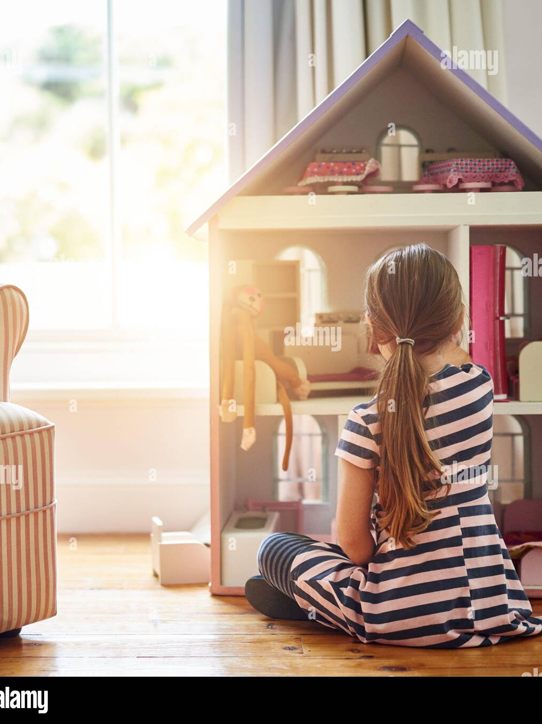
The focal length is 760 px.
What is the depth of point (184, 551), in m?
1.652
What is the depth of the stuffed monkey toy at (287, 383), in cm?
154.6
